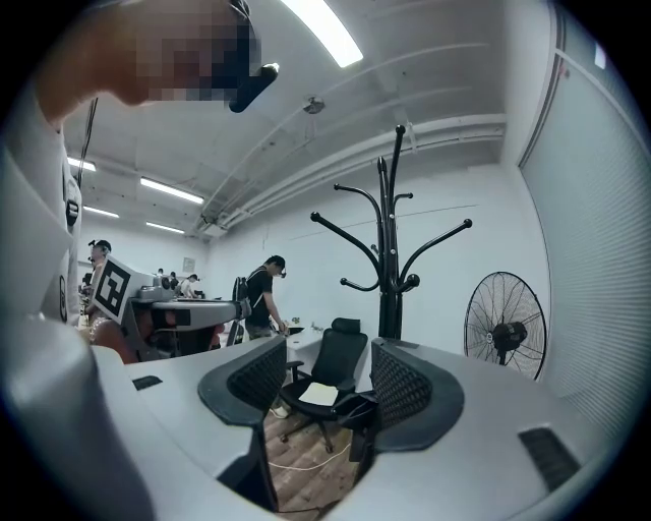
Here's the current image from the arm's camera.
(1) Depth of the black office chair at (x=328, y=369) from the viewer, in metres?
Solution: around 1.343 m
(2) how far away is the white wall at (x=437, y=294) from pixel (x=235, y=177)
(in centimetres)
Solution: around 383.1 cm
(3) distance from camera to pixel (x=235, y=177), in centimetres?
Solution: around 267.7 cm
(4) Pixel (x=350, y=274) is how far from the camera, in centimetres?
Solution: around 178.6 cm
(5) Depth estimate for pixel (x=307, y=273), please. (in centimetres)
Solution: around 216.6 cm
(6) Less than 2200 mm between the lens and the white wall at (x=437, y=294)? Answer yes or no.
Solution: yes
